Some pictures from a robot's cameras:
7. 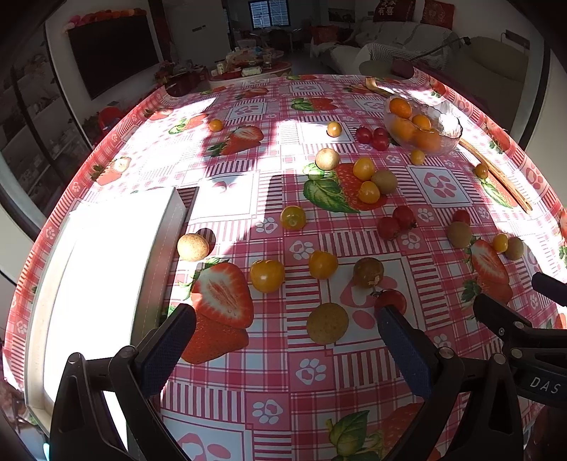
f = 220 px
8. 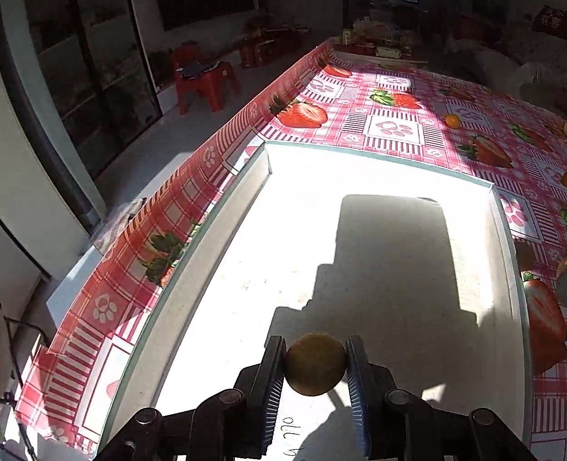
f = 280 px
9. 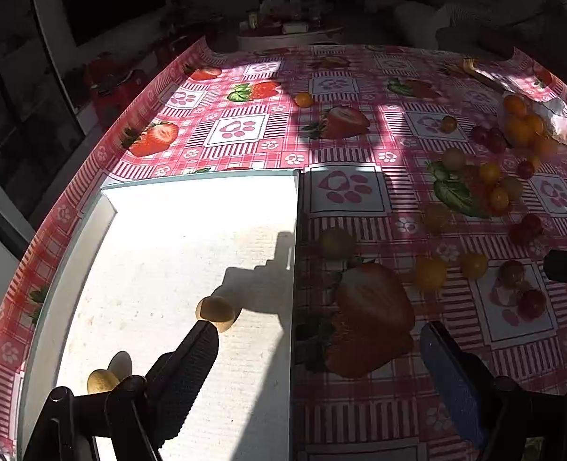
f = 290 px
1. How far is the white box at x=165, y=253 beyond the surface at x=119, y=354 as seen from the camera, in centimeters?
5.5 centimetres more distance.
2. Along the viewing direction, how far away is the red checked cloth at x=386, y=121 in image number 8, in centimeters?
I'd estimate 34.0 centimetres.
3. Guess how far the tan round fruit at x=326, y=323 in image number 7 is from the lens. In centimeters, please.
I'd say 12.0 centimetres.
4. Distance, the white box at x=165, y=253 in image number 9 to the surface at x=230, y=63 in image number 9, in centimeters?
approx 49.9 centimetres
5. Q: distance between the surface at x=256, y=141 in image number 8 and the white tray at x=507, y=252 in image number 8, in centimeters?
Estimated: 25.6 centimetres.
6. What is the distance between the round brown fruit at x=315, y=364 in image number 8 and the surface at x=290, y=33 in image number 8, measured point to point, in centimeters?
The distance is about 388.7 centimetres.
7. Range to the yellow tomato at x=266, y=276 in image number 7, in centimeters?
About 14.3 centimetres from the camera.
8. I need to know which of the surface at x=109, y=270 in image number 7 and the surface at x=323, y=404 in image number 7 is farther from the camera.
It would be the surface at x=109, y=270 in image number 7.
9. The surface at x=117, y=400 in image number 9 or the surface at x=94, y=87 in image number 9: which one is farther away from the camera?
Looks like the surface at x=94, y=87 in image number 9.
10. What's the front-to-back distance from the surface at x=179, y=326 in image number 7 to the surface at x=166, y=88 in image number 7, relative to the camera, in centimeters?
202.8 centimetres, approximately.
